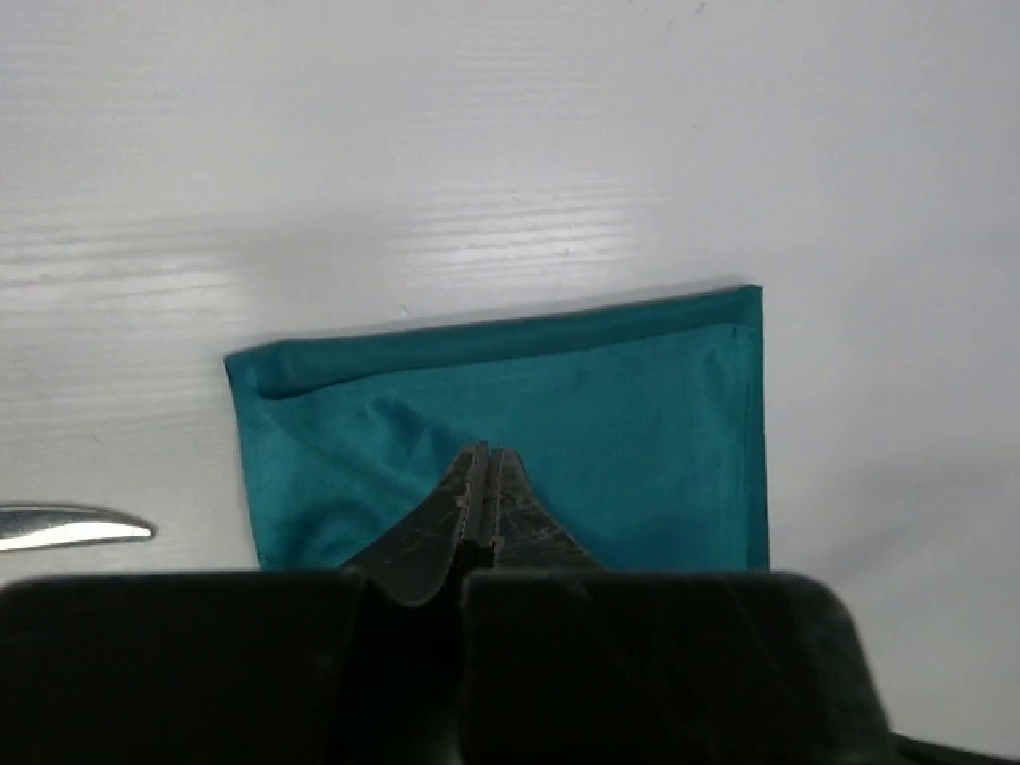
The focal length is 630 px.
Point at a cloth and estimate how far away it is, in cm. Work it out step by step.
Pixel: (628, 407)
Edges: (243, 454), (761, 426)
Apparent size = sqrt((761 - 243)**2 + (454 - 426)**2) = 519 px
Real size ~ 24.8 cm
Depth = focal length * real size / apparent size = 630 * 24.8 / 519 = 30.1 cm
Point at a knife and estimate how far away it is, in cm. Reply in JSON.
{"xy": [29, 526], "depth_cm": 22.2}
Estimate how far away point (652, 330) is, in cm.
28.9
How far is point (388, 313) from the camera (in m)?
0.25
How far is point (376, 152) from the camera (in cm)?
24.0
